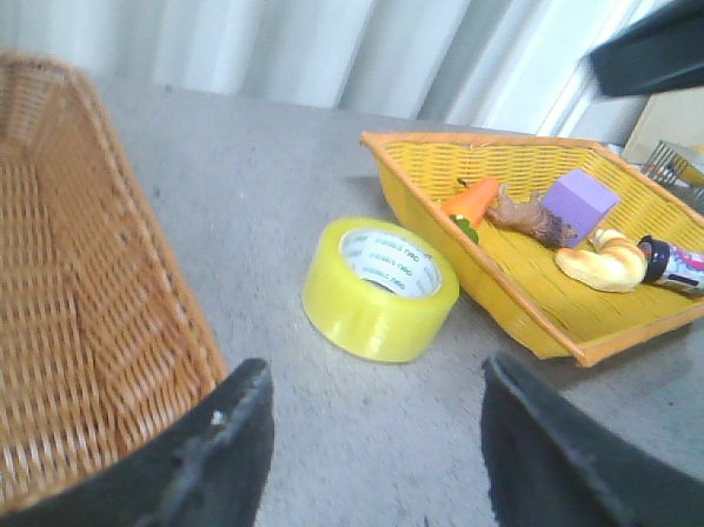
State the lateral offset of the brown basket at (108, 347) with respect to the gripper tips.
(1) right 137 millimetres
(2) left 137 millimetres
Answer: (2)
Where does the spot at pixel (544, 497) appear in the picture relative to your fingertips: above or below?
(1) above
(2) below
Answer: (2)
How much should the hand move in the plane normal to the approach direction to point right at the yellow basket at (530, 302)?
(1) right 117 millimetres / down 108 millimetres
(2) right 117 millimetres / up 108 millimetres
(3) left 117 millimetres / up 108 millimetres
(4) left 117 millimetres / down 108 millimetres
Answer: (1)
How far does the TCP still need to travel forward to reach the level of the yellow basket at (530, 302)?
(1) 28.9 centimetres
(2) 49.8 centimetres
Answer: (1)
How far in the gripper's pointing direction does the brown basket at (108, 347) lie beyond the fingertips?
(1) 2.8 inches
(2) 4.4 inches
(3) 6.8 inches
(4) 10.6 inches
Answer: (3)
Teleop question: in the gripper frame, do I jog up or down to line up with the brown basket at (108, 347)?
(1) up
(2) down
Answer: (2)
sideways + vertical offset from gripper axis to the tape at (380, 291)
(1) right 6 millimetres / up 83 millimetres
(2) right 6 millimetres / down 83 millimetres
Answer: (2)
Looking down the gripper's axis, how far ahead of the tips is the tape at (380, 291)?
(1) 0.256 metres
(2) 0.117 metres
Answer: (1)
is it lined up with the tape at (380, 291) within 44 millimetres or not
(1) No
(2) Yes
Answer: (1)
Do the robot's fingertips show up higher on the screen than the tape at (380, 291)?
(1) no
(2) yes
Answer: (1)
